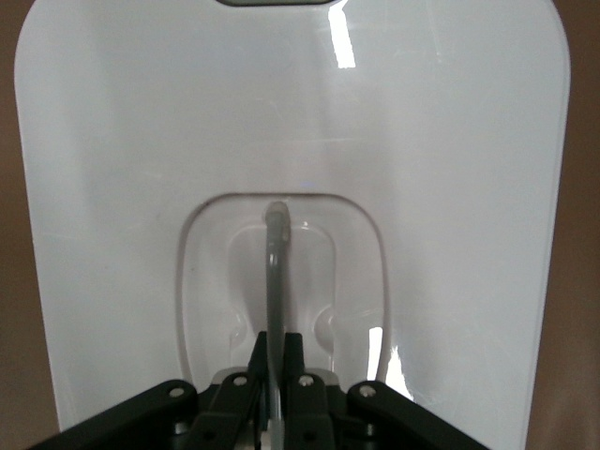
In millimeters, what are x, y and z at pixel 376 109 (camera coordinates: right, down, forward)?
(37, -60, 181)

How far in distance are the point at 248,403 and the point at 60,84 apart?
183mm

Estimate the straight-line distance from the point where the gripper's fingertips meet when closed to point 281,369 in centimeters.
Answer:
2.5

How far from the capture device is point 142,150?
0.537ft

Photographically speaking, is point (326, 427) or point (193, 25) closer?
point (326, 427)

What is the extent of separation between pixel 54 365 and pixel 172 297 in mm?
71

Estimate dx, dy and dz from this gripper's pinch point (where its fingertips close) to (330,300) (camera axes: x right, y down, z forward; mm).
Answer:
(23, -29, 6)

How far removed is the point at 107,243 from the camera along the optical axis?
16.9cm

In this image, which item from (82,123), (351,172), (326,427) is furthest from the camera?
(82,123)

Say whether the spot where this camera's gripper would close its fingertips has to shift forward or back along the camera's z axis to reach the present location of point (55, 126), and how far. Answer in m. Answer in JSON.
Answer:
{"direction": "forward", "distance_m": 0.023}

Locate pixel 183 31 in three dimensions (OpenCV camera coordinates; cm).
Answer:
(-5.9, -9.7, 17.8)

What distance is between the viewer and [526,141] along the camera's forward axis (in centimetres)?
18.0

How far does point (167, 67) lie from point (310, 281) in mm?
128

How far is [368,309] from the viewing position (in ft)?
0.55

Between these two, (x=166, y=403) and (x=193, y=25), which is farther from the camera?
(x=193, y=25)

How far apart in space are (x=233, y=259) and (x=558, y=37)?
0.18 metres

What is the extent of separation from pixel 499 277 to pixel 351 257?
6.8 centimetres

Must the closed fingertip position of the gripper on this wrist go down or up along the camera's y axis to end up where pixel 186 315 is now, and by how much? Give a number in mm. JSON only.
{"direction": "up", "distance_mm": 21}

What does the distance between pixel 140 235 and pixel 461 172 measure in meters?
0.15

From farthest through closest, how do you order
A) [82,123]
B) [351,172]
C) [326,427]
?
[82,123] → [351,172] → [326,427]

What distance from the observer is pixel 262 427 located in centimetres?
12.7

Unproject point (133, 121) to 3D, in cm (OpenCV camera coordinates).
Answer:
(-8.8, -5.6, 18.7)

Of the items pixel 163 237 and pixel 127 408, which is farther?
pixel 163 237

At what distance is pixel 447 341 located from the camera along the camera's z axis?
0.17 m

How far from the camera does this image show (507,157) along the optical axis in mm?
164

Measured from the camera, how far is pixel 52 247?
0.17 m

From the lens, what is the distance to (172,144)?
0.17 meters
